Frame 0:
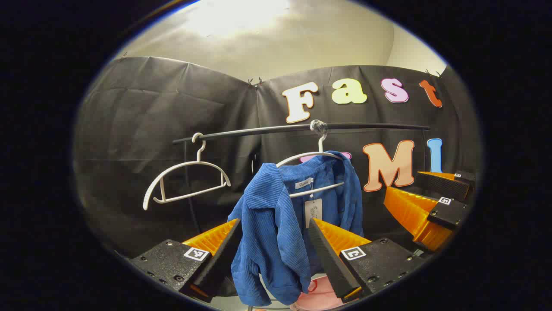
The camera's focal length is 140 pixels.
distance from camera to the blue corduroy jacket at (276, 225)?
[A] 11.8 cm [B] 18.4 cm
[B]
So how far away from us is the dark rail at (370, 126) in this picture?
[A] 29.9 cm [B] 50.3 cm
[A]
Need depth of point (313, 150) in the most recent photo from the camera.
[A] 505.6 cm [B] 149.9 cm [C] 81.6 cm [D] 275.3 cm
[C]
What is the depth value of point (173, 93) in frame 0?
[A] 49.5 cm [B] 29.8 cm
[A]
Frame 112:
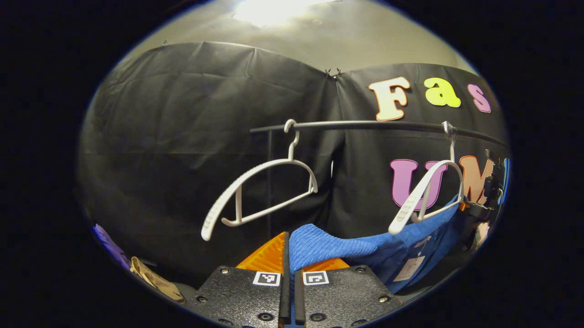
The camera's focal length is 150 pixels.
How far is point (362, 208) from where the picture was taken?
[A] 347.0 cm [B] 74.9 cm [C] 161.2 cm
[B]
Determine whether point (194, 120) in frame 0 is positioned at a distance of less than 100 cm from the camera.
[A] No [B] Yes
[B]
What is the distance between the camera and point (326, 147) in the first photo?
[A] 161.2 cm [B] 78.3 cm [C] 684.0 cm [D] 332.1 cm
[B]
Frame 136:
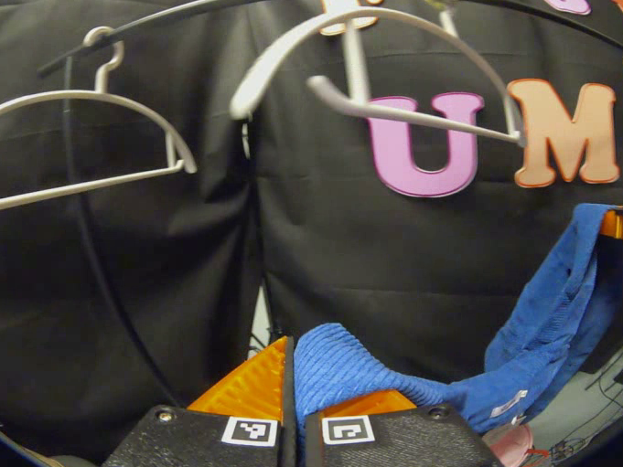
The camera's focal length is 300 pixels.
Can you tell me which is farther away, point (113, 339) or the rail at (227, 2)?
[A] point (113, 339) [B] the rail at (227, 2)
[A]
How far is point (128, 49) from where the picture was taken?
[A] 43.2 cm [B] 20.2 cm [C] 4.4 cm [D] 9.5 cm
[A]
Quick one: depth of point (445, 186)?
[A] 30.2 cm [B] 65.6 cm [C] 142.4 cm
[B]
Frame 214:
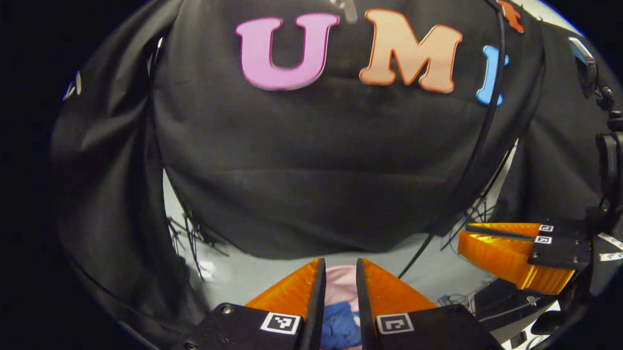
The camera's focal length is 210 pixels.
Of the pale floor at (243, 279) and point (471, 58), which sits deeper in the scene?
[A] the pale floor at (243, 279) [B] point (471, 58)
[A]
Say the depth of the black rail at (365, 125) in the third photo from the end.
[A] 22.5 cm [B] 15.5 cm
[A]
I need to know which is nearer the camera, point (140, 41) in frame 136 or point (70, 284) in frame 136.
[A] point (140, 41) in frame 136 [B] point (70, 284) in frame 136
[B]
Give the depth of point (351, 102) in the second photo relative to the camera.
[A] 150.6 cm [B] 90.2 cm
[B]
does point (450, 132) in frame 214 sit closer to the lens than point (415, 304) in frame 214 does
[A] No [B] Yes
[A]
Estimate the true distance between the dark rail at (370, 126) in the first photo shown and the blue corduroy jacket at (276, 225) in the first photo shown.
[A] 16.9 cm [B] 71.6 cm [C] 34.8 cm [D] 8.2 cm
[C]
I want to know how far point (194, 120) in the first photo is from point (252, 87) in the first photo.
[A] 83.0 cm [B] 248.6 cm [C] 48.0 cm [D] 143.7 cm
[A]
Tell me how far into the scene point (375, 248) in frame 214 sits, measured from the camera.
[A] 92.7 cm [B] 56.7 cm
[A]
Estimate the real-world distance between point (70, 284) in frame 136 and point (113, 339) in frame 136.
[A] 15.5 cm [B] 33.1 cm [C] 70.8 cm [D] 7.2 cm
[A]
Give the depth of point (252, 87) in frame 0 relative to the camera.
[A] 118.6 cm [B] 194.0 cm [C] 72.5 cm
[A]
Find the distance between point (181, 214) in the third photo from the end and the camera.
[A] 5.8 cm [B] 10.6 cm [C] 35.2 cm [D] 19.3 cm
[C]
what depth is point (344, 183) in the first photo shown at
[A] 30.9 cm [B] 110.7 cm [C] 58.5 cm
[A]
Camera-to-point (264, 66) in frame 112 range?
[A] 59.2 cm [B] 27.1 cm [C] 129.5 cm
[A]
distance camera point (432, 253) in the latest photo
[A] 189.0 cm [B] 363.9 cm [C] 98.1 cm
[C]
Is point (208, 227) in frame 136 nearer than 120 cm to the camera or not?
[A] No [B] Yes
[B]
